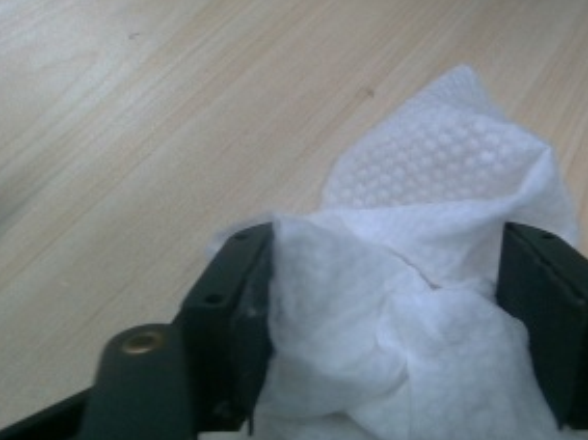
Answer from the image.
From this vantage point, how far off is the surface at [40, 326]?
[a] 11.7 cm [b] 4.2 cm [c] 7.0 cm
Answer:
a
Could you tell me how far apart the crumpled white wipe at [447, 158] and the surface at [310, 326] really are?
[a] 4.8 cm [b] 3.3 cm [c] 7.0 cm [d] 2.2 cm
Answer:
a
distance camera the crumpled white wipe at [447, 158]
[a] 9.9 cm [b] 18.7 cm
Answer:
a
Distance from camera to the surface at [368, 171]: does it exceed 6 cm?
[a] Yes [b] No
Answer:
a
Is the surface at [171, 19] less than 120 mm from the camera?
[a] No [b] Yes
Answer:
a
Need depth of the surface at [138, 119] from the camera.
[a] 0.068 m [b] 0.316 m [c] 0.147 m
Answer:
c
